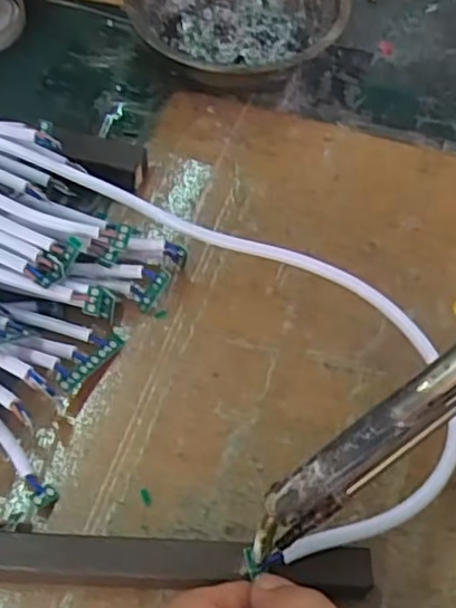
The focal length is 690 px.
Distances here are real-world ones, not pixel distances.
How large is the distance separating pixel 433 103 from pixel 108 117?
0.192 m

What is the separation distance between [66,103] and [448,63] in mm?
239

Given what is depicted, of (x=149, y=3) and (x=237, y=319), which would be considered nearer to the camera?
(x=237, y=319)

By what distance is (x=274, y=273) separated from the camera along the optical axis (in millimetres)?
345

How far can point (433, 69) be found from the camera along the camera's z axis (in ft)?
1.453

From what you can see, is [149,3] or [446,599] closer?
[446,599]

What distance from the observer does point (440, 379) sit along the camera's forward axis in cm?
22.0

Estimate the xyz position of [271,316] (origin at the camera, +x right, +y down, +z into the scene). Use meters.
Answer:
(0.021, 0.006, 0.335)

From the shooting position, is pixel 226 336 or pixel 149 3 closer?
pixel 226 336

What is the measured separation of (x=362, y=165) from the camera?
38.9 centimetres

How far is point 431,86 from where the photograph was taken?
1.418ft

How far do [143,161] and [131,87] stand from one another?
0.074 metres

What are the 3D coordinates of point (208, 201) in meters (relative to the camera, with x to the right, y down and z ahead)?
(-0.011, -0.055, 0.372)

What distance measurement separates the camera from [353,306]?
1.115 feet

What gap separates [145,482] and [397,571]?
0.351 feet

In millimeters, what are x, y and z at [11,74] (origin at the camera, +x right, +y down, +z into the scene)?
(-134, -142, 423)

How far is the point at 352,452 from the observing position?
0.735 ft

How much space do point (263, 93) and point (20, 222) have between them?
183 mm

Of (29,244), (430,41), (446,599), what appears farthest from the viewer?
(430,41)

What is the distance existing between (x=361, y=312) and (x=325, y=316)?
1.7cm

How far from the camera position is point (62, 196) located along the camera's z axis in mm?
345

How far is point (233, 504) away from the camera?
0.284 m

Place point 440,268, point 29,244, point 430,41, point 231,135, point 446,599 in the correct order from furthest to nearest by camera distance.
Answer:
point 430,41, point 231,135, point 440,268, point 29,244, point 446,599
